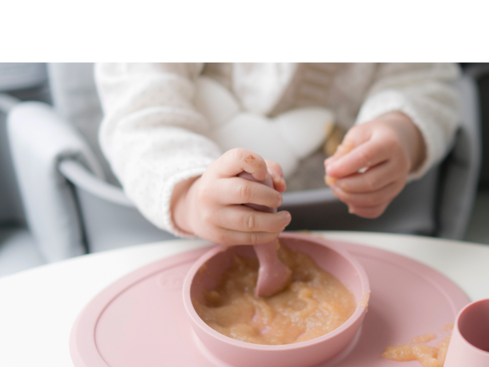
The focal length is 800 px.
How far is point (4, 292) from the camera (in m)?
0.580
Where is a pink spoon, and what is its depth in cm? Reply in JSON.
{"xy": [268, 253], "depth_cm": 54.6}
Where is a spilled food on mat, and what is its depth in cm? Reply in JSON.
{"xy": [421, 351], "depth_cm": 50.3}
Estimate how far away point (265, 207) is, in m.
0.533
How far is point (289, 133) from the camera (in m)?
0.784
